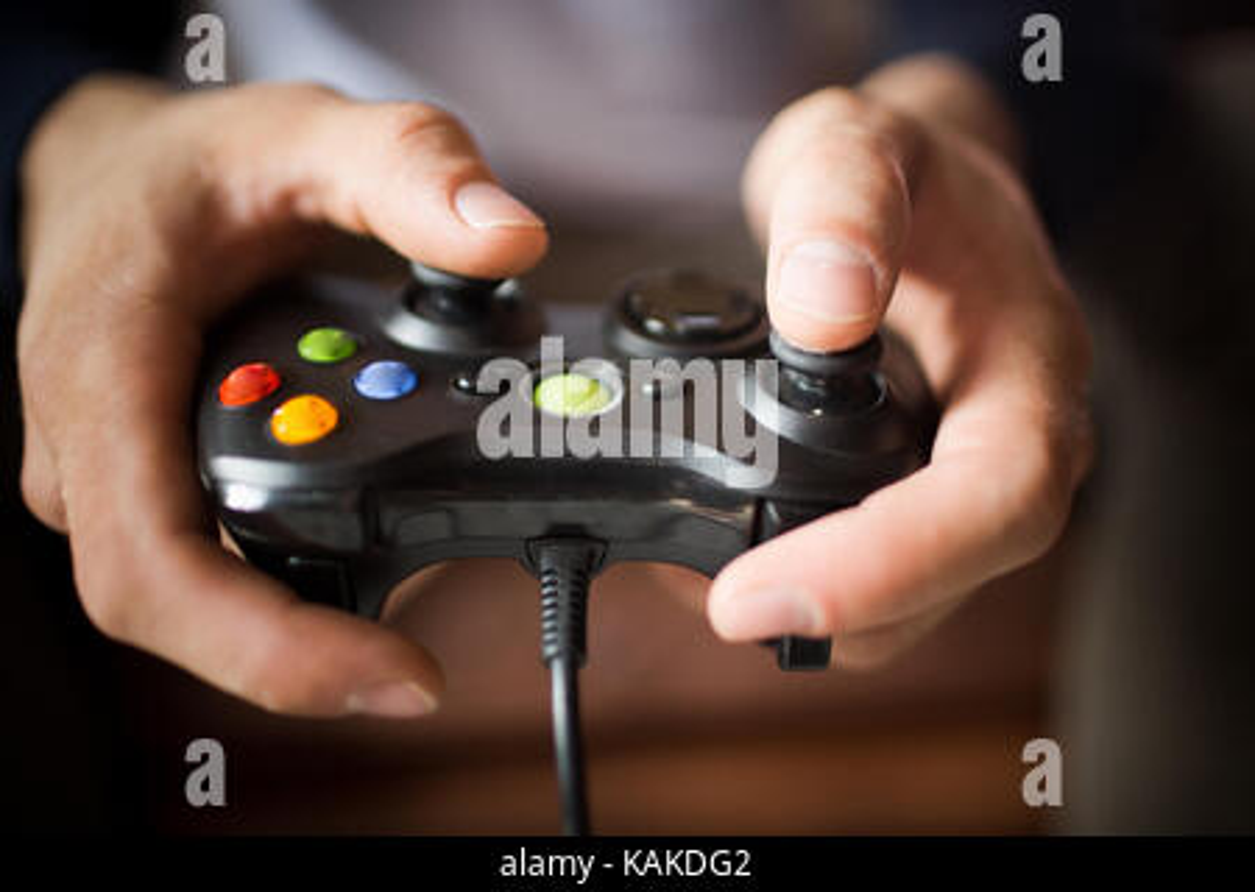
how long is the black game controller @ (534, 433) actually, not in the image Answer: about 14.2 centimeters
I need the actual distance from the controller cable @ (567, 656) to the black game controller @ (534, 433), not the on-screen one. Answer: about 4.3 centimeters
